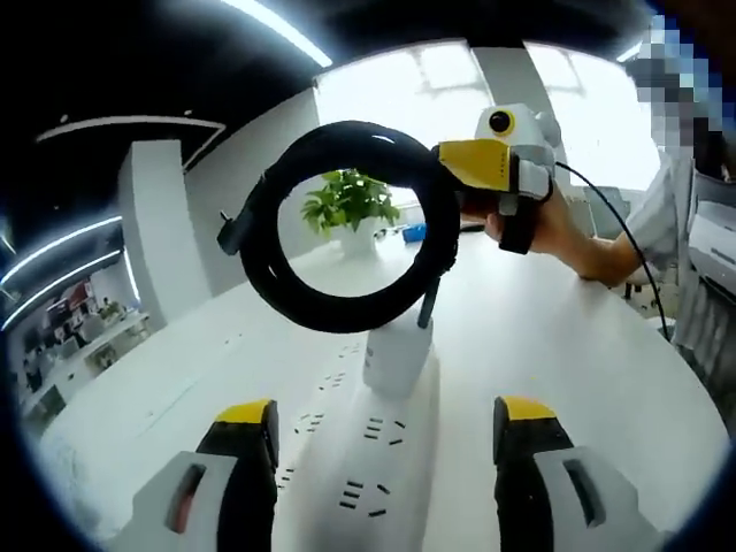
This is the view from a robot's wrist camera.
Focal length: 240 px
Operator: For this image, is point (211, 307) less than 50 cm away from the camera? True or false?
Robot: false
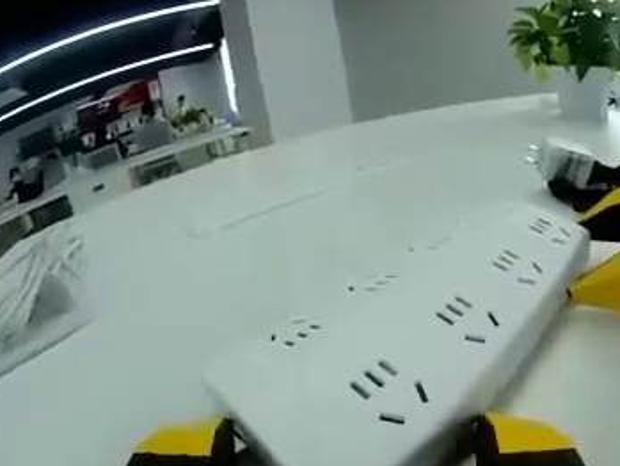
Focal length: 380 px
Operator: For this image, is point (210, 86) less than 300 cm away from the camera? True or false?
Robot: false
